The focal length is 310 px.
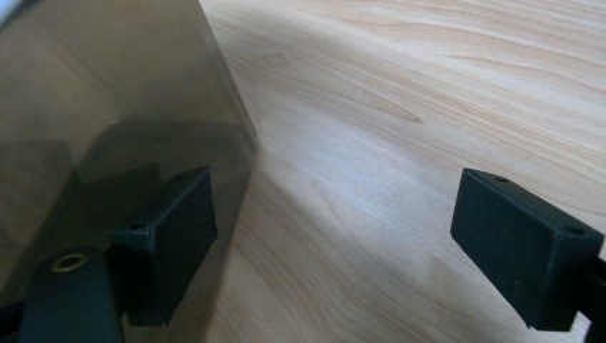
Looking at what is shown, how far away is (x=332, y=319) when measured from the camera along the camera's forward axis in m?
0.13

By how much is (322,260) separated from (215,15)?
0.21m

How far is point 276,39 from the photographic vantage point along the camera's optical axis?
215 millimetres

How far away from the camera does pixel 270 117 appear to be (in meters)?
0.18

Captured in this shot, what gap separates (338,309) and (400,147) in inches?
3.20

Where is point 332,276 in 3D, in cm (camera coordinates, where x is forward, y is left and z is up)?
(13.3, -1.3, -4.5)

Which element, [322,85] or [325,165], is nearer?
[325,165]

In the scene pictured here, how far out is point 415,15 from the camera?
19.5 centimetres

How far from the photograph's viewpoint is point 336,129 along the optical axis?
6.63 inches

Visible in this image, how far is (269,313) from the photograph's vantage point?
0.13 m

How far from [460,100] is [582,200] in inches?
2.65

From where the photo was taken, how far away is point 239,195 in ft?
0.53

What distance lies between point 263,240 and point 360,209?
48 mm

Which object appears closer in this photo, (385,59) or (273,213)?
(273,213)

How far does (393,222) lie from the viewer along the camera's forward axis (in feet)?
0.45

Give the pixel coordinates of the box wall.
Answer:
(93, 122)

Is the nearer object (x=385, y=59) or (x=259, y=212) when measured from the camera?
(x=259, y=212)

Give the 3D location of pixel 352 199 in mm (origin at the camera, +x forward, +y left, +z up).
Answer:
(148, -24, -13)
